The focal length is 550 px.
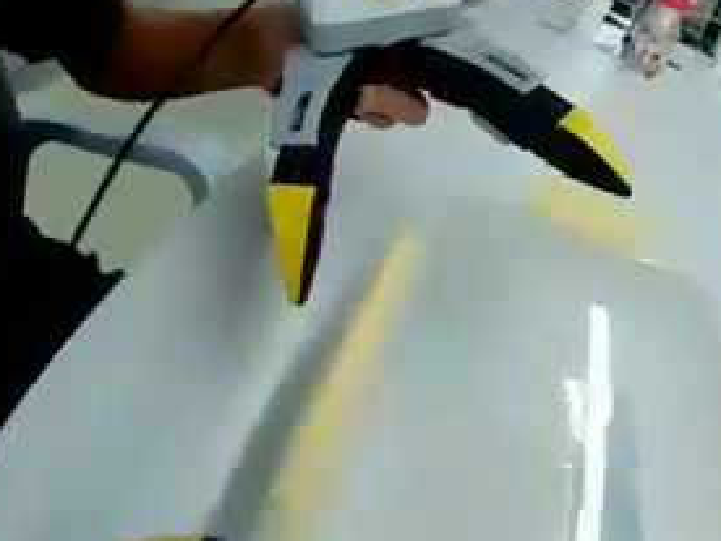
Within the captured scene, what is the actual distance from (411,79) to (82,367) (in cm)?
21.6

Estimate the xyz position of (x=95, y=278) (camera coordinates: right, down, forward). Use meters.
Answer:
(-0.233, 0.002, 0.438)

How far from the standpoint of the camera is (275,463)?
0.684 ft

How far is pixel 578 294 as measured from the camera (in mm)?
323

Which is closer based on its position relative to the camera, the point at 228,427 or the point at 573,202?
the point at 228,427

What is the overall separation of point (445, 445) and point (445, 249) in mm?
141

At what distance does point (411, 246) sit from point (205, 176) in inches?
10.69

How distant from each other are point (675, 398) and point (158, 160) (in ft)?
1.57

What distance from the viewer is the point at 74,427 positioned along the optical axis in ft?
0.67

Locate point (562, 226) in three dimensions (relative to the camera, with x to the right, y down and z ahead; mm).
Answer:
(146, -34, 382)

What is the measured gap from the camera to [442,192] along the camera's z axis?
386 mm

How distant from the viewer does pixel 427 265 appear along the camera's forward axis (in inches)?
12.55

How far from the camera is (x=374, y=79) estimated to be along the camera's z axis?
0.924 feet

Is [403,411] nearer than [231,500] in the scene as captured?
No

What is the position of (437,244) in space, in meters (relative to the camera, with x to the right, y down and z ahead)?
(0.047, -0.016, 0.336)

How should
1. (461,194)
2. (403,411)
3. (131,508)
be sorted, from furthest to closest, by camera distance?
(461,194) > (403,411) > (131,508)

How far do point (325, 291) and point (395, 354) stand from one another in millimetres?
52

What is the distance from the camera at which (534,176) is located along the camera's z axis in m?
0.44

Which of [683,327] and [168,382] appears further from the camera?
[683,327]

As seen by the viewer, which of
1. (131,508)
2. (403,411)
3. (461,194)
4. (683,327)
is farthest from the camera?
(461,194)

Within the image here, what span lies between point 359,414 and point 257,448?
0.05 metres

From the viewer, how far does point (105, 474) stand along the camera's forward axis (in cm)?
19.2

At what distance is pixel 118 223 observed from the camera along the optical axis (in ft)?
4.87
